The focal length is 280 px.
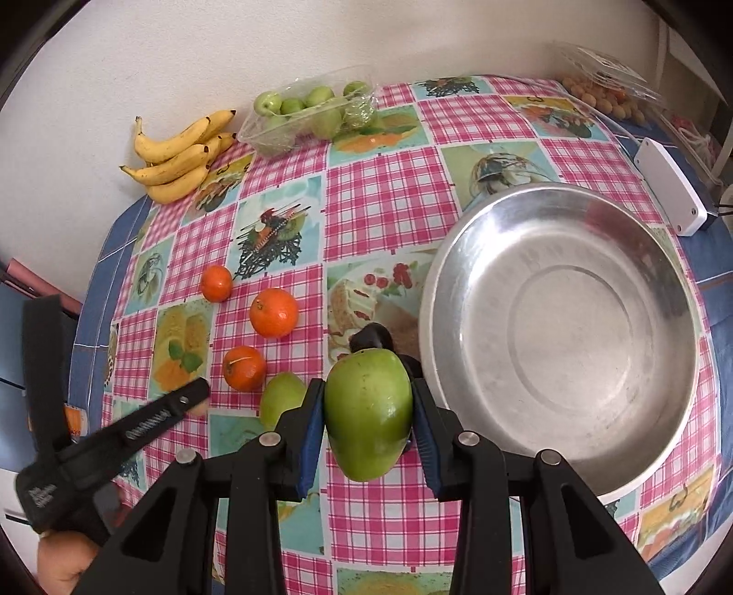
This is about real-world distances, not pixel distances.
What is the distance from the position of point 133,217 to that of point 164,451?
55.8cm

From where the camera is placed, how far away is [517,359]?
0.17 m

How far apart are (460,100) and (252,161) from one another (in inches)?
12.32

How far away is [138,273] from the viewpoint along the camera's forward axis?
1.161 feet

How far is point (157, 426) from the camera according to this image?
101 mm

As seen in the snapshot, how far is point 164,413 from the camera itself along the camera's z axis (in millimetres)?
108

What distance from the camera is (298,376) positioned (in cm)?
21.5

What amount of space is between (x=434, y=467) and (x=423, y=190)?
0.24 m

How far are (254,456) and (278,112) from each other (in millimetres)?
436

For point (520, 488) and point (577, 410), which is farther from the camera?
point (577, 410)

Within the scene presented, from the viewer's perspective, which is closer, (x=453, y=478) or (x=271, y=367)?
(x=453, y=478)

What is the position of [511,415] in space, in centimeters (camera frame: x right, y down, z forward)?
(9.7, 6.7, 16.0)

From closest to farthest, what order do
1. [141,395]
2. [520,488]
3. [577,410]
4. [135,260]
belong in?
[520,488] < [577,410] < [141,395] < [135,260]

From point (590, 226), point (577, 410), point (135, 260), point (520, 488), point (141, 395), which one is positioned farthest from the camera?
point (135, 260)

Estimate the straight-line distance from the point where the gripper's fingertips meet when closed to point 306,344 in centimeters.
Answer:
10.6

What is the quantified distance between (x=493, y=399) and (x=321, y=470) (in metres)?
0.13

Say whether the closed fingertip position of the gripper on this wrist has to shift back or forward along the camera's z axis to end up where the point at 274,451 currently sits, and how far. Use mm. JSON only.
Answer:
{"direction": "back", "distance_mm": 57}

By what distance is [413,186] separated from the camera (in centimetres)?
24.6

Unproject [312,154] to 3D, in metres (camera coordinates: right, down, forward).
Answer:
(-0.066, -0.200, 0.306)

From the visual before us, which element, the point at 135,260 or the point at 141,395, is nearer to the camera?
the point at 141,395

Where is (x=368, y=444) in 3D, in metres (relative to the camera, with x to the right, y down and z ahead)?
(0.001, 0.048, 0.096)

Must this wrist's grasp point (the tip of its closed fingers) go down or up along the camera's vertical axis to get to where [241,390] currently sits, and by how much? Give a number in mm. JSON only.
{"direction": "down", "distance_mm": 24}

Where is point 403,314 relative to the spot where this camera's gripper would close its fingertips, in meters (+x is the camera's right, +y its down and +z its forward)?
(0.028, -0.037, 0.079)

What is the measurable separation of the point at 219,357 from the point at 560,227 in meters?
0.33

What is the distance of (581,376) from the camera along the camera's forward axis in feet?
0.50

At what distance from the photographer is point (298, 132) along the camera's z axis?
0.28 m

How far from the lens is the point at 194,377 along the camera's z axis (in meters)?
0.24
